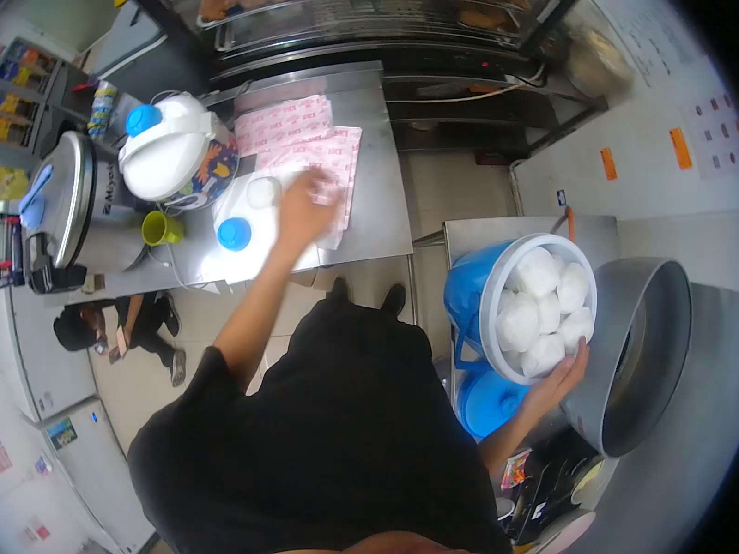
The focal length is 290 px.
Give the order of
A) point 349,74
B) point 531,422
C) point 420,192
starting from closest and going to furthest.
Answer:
point 531,422 < point 349,74 < point 420,192

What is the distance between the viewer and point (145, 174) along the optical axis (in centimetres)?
43.9

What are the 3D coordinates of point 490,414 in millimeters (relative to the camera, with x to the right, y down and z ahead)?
(350, 377, 676)

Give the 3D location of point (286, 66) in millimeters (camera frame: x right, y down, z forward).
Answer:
(-200, -568, 580)

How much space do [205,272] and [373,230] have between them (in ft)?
1.554

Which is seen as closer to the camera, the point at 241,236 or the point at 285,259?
the point at 285,259

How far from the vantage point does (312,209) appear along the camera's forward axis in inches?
15.99

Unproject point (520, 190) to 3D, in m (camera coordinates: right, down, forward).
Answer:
(0.869, -0.486, 1.403)

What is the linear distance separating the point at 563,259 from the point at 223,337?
0.560 m

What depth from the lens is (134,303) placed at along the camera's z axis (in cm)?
112.9

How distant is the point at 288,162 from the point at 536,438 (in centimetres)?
124.4

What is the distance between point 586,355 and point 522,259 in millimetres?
220

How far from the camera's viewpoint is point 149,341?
55.81 inches

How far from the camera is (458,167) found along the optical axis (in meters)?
1.558

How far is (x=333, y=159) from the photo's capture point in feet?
2.197

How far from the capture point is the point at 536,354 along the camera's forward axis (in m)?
0.394

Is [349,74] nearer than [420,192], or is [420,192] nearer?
[349,74]

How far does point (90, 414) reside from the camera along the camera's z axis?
1406mm

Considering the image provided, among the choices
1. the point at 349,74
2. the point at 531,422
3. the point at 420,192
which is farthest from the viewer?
the point at 420,192

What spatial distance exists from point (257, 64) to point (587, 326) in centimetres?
94.3

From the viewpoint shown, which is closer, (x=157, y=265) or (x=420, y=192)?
(x=157, y=265)

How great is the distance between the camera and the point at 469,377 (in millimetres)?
710

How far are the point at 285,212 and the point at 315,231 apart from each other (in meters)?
0.054
